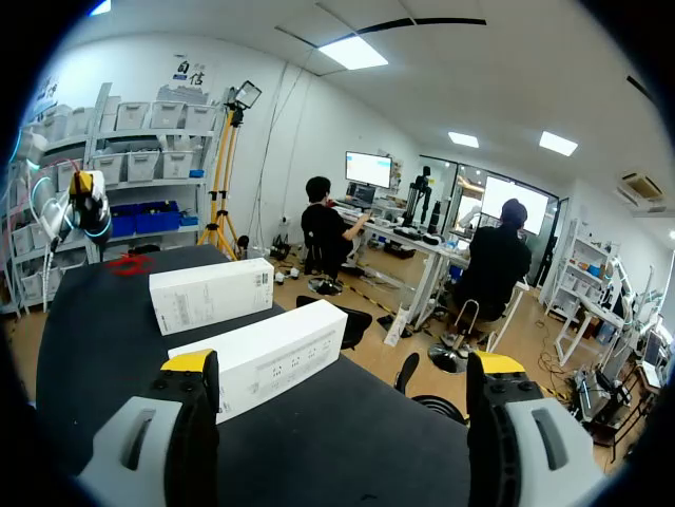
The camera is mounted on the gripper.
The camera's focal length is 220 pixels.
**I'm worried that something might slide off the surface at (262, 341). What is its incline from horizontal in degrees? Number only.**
0

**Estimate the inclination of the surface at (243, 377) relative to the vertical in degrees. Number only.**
2

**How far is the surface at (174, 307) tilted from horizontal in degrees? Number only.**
89

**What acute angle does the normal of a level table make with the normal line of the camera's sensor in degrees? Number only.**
71

